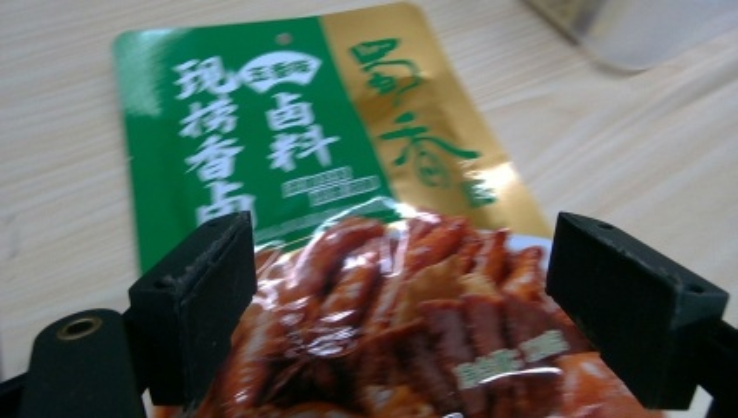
Given the pouch near (348, 216) and the surface at (620, 35), return the one closer to the camera.
Answer:
the pouch near (348, 216)
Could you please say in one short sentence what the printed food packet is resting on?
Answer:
The packet is lying on a light wood-grain surface.
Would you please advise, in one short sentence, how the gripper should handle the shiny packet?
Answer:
Grip it gently but firmly, as the smooth packaging may be slippery and could tear.
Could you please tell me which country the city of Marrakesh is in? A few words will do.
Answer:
It is in Morocco.
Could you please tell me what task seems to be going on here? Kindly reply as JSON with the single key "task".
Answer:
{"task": "positioning the gripper to pick up a food packet"}
So how far away from us is the surface at (343, 206) in this picture in mm? A rough figure will do.
Answer:
152 mm
